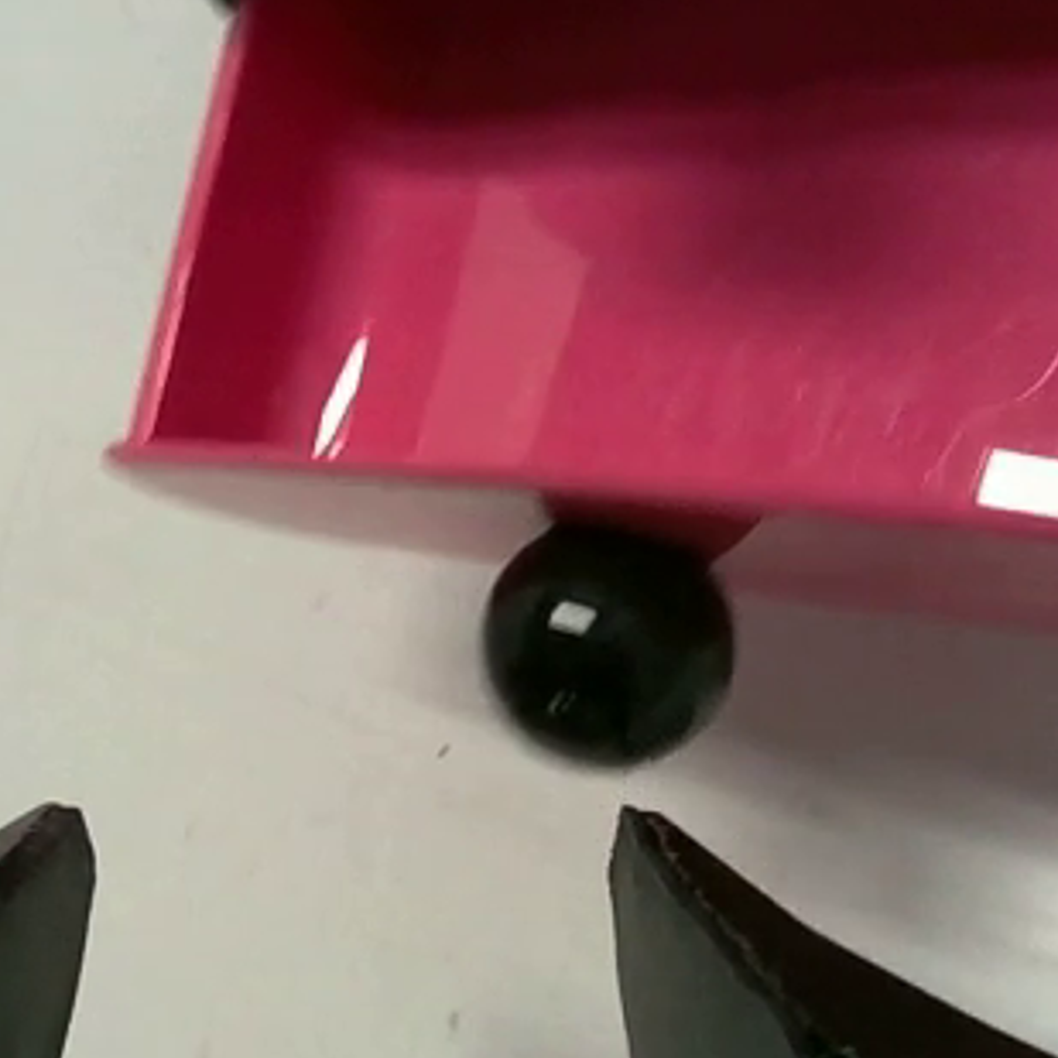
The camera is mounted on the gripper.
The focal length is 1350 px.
Depth estimate for the round black knob, please.
151 mm
For a two-finger grasp, how wide is the round black knob?
29 mm
